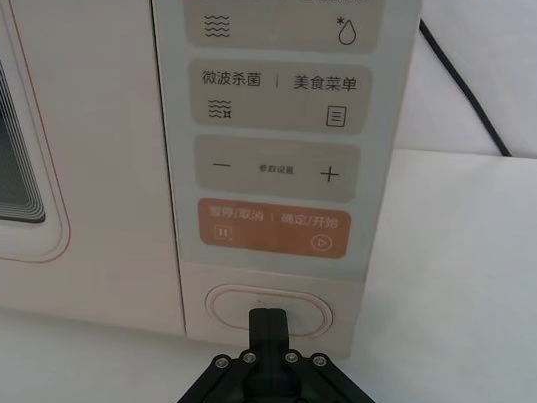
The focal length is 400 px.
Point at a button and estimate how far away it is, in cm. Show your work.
Location: (300, 170)
Edges: (195, 161), (356, 174)
Size in pixels = √((356 − 195)² + (174 − 161)²) = 162 px
Real size ≈ 5.7 cm
Distance = focal length × real size / size in pixels = 400 × 5.7 / 162 = 14.1 cm
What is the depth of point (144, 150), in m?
0.146
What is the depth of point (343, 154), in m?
0.132
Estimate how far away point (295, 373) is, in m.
0.138
